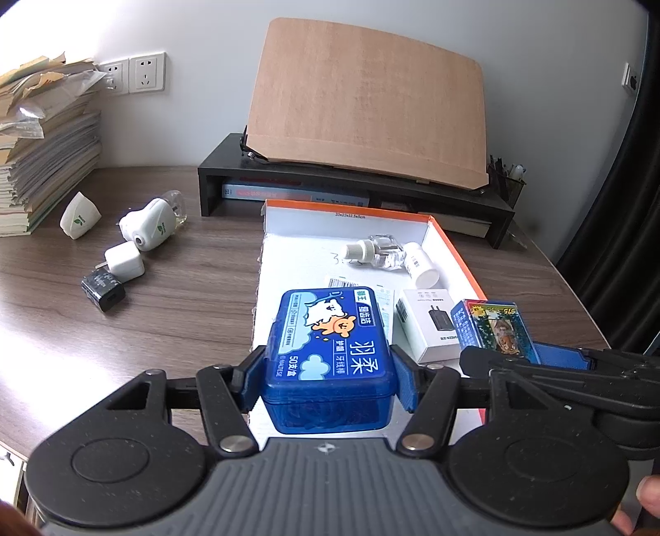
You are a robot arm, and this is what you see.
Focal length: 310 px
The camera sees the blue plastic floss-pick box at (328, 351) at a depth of 13.3 centimeters.
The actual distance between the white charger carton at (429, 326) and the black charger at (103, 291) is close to 32.5 centimeters.
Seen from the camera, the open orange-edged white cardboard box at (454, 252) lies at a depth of 34.8 centimeters.
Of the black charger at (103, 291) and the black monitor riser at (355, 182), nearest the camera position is the black charger.
